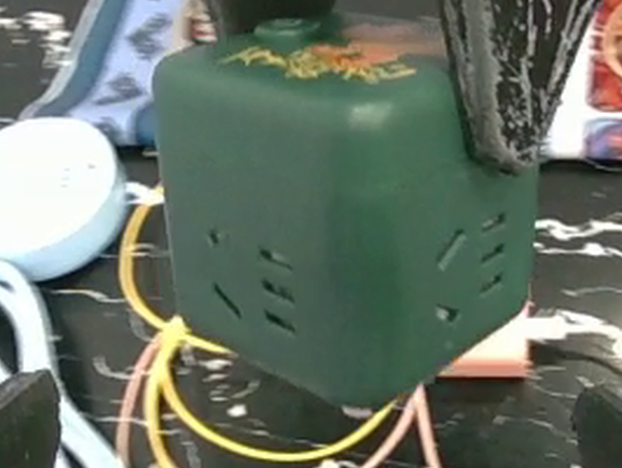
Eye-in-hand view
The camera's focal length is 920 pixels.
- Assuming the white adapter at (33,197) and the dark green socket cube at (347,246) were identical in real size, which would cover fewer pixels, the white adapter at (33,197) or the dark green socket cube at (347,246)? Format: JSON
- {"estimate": "the white adapter"}
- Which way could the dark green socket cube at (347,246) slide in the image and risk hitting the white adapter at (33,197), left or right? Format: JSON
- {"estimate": "left"}
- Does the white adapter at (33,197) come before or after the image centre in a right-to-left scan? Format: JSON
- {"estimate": "after"}
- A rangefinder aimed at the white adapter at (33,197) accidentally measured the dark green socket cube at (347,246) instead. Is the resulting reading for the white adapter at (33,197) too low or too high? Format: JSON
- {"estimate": "too low"}
